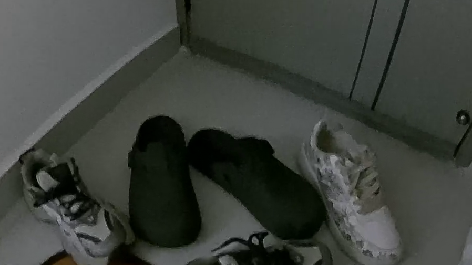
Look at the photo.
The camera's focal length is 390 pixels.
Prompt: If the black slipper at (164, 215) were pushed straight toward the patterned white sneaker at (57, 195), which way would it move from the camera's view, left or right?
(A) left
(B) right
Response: A

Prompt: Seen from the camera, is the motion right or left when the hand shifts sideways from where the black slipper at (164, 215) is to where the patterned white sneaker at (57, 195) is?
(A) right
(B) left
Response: B

